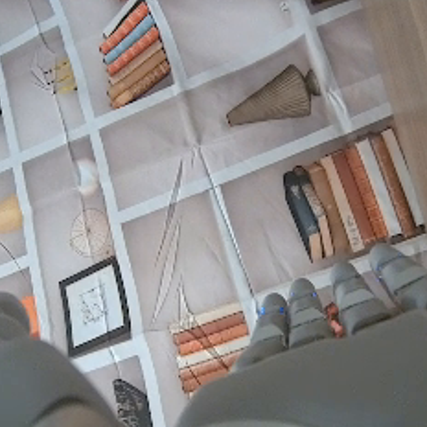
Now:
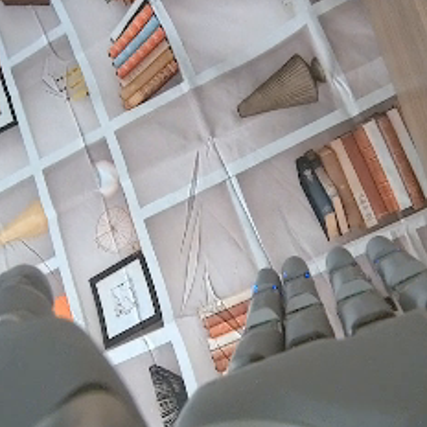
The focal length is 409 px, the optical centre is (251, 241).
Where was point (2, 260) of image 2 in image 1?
out of view
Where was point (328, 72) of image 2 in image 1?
[323, 86]
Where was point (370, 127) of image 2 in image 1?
[364, 147]
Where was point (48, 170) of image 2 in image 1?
[28, 164]
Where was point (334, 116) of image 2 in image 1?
[326, 132]
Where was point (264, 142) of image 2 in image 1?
[251, 153]
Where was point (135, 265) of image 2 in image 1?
[107, 271]
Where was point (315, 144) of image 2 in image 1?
[305, 160]
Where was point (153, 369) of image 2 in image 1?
[117, 383]
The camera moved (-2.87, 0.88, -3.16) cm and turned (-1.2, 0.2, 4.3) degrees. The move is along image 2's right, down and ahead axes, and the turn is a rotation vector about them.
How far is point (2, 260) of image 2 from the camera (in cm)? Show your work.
Match in image 1: out of view, so can't triangulate
Depth by eye ≈ 67.7 cm
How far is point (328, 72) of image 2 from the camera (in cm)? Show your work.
Match in image 1: (323, 86)
Lens distortion: small, but non-square pixels can throw off triangulation
Depth by eye ≈ 59.9 cm
